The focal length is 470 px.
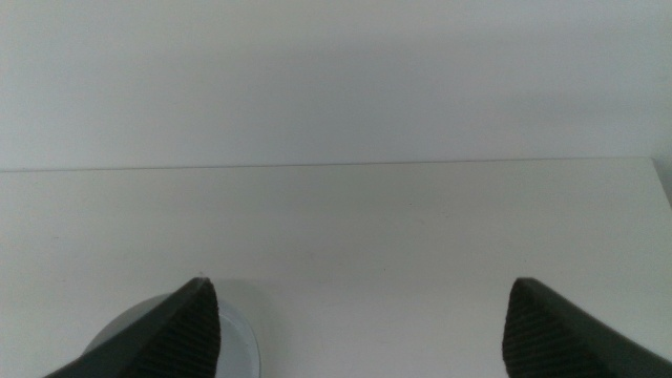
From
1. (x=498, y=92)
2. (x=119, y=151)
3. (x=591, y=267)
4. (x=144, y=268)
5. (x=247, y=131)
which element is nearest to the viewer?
(x=591, y=267)

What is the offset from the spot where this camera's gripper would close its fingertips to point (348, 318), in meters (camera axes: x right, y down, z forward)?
(0.012, 0.095, 0.354)

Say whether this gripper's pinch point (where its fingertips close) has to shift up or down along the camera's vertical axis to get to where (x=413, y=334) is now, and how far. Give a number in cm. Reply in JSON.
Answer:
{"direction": "down", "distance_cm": 10.4}

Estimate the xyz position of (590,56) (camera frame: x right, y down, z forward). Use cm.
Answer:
(25.6, -13.3, 46.7)

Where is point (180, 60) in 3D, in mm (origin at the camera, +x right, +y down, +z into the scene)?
(-167, -147, 533)

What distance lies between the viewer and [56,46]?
54.0 centimetres

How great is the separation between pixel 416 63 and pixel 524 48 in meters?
0.10

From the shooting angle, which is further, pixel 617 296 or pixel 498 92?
pixel 498 92

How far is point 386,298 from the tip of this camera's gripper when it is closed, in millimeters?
375

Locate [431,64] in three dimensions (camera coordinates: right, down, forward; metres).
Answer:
(0.106, -0.132, 0.496)

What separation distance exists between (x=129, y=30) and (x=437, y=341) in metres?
0.45

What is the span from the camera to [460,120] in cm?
54.8

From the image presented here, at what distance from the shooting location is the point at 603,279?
0.47 m

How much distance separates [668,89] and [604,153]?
100 millimetres

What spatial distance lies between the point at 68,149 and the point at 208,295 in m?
0.66

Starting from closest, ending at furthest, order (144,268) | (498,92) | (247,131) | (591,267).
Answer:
(591,267)
(498,92)
(144,268)
(247,131)

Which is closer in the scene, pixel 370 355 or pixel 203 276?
pixel 370 355

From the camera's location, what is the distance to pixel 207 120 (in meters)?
0.60

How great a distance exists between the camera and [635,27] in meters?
0.44

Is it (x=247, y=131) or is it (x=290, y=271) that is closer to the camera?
(x=290, y=271)

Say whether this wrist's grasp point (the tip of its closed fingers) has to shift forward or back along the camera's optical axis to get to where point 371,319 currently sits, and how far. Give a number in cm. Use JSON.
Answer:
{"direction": "forward", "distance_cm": 35.0}

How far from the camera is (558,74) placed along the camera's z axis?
487mm

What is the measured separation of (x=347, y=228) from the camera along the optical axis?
555mm

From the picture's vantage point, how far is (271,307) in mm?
498

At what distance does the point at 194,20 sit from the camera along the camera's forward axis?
49.2 centimetres

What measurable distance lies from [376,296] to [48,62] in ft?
1.52

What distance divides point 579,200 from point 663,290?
12.4cm
